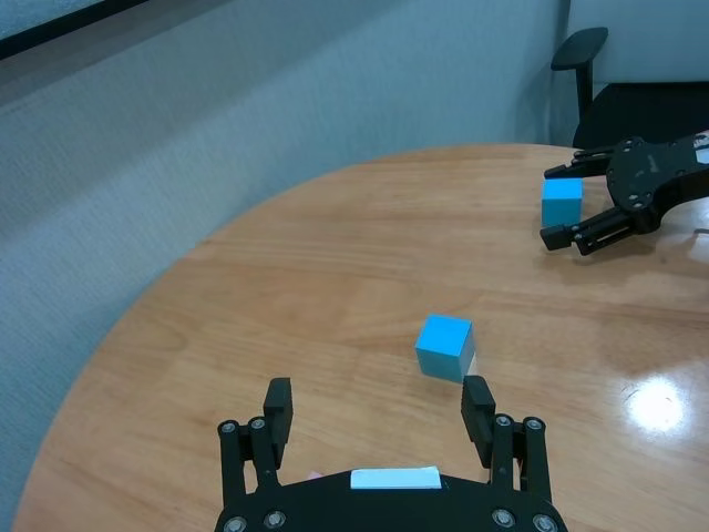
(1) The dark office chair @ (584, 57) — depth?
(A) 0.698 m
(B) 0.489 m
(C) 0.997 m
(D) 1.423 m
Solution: C
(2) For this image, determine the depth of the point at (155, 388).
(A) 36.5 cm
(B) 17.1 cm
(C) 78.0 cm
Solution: A
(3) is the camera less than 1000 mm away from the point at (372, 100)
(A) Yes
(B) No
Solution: A
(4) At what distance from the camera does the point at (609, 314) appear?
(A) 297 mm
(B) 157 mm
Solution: A
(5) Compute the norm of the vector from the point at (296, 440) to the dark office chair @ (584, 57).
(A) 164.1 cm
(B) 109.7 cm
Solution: B
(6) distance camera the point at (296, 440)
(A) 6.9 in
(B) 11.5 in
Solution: B
